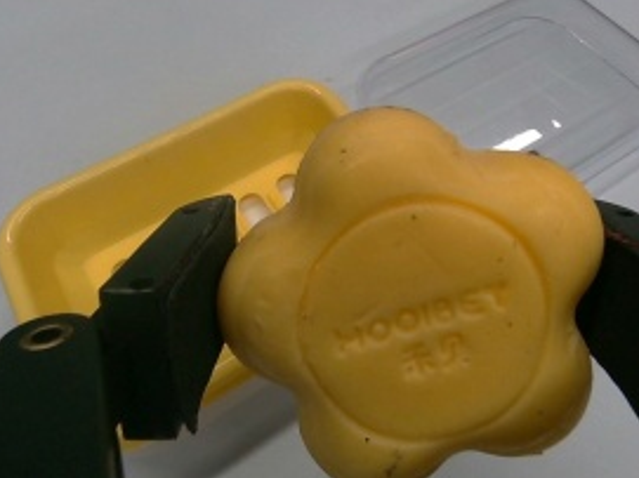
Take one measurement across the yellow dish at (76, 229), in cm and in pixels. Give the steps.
Real span ≈ 12.3 cm
Edge pixels: (6, 281), (340, 115)
Span in the image = sqrt((340 - 6)^2 + (281 - 115)^2) = 373 px
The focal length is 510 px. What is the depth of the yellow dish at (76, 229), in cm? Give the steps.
Distance = focal length * real span / span in the image = 510 * 12.3 / 373 = 16.8 cm
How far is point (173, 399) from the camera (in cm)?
6.9
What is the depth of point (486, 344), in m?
0.072
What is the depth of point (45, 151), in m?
0.225
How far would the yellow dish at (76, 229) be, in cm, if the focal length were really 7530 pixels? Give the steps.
Distance = focal length * real span / span in the image = 7530 * 12.3 / 373 = 248.3 cm
